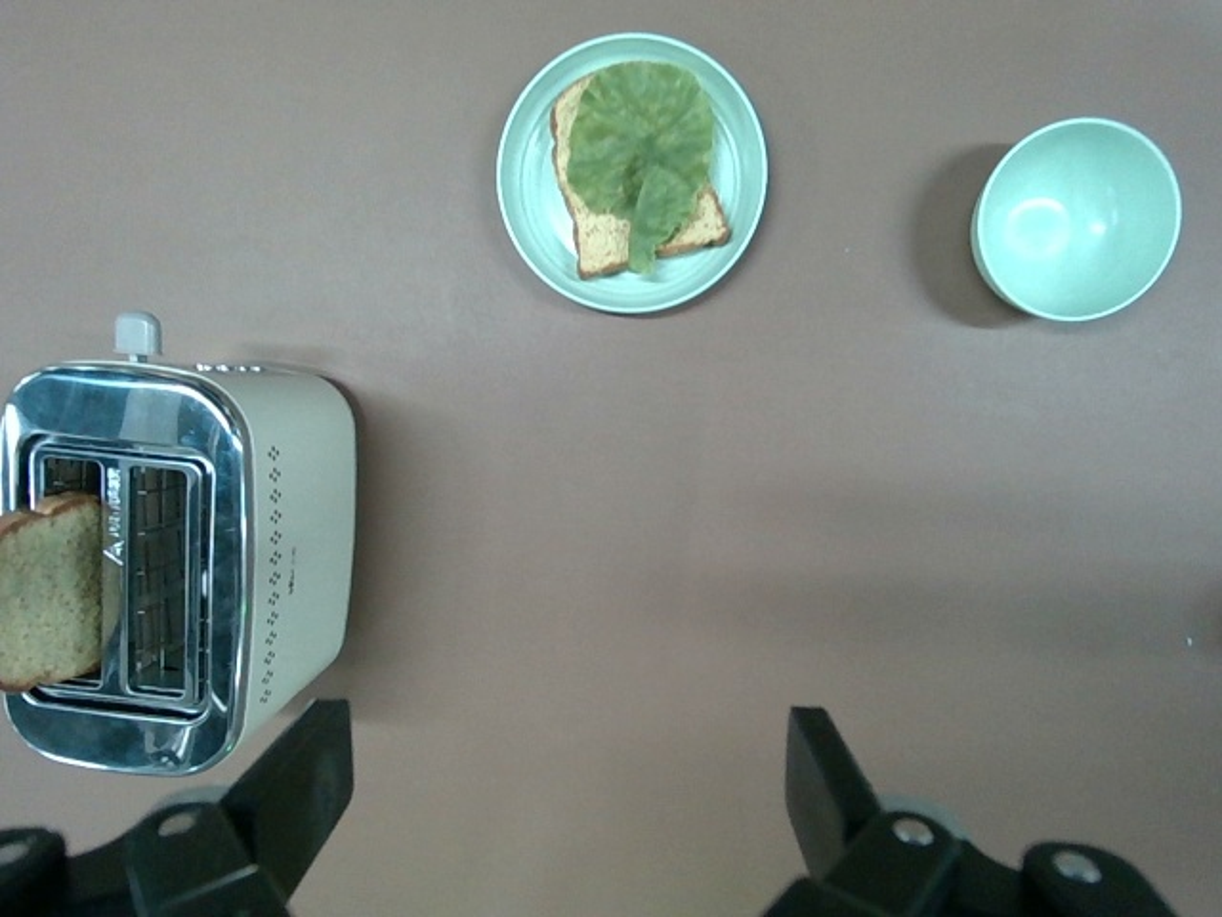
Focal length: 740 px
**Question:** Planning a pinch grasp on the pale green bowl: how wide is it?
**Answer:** It measures about 13 centimeters.

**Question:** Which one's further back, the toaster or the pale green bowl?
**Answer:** That's the pale green bowl.

